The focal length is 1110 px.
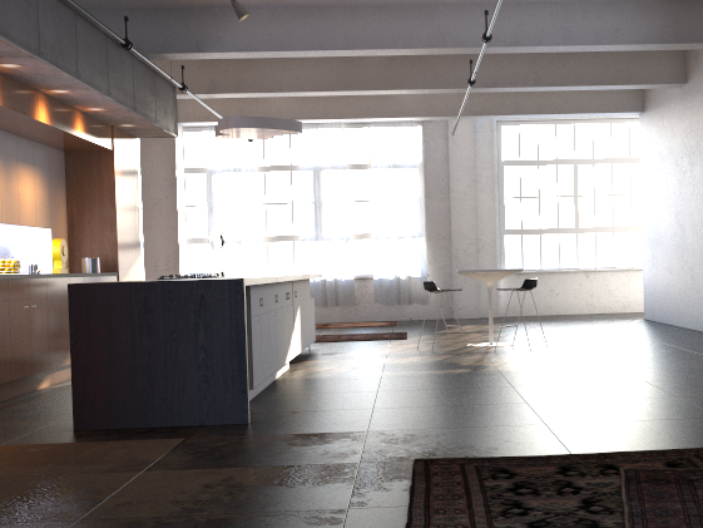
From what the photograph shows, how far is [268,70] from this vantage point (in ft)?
51.2

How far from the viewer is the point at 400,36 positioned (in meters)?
12.6

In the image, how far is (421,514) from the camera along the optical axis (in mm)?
4368

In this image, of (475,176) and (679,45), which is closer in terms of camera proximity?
(679,45)

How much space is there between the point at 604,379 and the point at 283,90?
25.7 ft

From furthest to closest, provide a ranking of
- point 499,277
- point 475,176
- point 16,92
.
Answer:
1. point 475,176
2. point 499,277
3. point 16,92

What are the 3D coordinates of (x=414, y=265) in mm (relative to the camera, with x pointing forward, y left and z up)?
(20966, -1187, -25)

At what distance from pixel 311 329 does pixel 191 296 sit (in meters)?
6.24

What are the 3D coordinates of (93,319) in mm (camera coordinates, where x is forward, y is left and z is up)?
(7490, 1677, -365)

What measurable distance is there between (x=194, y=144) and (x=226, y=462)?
629 inches

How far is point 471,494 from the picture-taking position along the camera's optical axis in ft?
15.4

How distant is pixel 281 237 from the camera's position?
2133 cm

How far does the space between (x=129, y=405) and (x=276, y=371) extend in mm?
3094

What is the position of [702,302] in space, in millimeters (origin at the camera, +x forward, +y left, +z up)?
(14751, -4783, -526)

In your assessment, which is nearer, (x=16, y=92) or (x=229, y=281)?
(x=229, y=281)

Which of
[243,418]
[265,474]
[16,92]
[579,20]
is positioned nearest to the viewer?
[265,474]

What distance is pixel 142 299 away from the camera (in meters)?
7.48

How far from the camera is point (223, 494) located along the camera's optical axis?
5.07 metres

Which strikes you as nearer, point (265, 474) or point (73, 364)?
point (265, 474)

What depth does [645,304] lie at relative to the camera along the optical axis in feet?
60.3

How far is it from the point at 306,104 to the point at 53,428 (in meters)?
11.5

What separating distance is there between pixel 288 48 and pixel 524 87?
4.13 m

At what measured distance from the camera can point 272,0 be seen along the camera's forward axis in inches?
489
